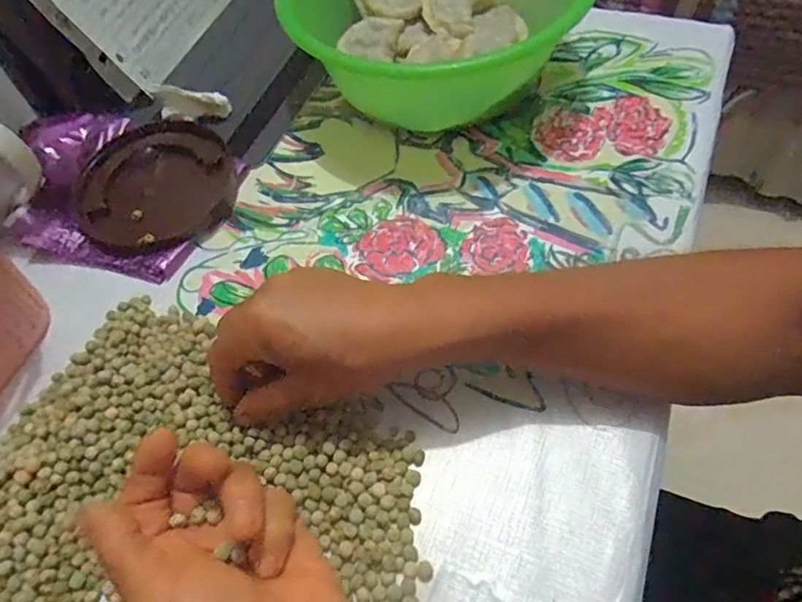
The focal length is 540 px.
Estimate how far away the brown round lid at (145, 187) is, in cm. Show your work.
Opposite edges: (73, 188), (238, 188)
True span ≈ 12.7 cm
Span in the image = 238 − 73 = 165 px
Depth = focal length × true span ÷ span in the image = 540 × 12.7 ÷ 165 = 41.6 cm
